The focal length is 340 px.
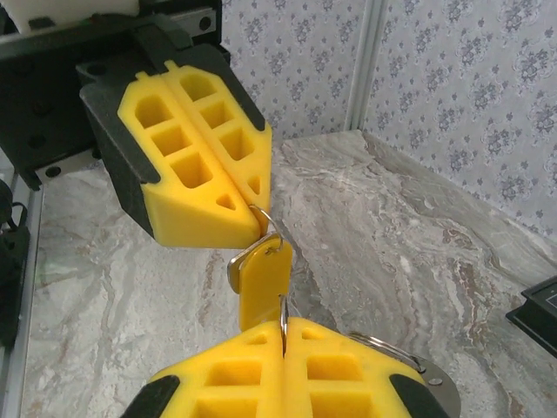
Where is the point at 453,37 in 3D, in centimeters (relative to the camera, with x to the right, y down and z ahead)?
(33.3, -33.0, 64.4)

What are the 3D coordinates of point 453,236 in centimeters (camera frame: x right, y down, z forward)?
(27.4, 4.3, 53.2)

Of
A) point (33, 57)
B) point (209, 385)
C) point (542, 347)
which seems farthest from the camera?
point (542, 347)

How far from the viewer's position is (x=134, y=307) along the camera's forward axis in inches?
15.13

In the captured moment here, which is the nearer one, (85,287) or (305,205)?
(85,287)

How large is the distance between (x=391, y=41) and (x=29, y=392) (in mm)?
873

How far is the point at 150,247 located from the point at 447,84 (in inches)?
24.82

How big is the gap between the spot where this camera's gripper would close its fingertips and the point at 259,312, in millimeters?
37

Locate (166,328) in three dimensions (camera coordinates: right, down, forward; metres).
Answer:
(-0.122, 0.129, 0.366)

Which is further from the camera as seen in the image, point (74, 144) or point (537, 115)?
point (537, 115)

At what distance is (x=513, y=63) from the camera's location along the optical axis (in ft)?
1.844

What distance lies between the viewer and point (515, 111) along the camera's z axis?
57.4 centimetres

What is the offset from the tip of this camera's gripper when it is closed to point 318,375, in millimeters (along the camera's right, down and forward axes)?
(7, 0, -20)

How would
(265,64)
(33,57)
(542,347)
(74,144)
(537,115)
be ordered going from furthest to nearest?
(265,64) > (537,115) > (542,347) > (74,144) > (33,57)

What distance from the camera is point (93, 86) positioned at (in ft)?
0.342

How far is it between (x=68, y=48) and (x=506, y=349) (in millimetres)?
458

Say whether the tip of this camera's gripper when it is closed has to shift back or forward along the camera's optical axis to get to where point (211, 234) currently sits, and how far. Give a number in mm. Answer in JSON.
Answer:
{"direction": "forward", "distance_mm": 22}

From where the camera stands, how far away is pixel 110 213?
525 mm

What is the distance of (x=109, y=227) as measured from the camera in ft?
1.633

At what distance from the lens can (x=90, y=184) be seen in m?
0.593

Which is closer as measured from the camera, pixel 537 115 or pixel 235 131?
pixel 235 131

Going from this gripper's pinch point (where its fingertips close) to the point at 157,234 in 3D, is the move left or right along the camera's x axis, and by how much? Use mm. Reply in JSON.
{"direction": "left", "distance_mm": 45}

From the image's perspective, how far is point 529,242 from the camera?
528 mm

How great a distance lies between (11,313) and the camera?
1.194ft

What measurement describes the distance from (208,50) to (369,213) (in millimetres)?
482

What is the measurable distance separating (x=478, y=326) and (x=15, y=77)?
0.460 meters

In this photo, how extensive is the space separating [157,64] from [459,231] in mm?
549
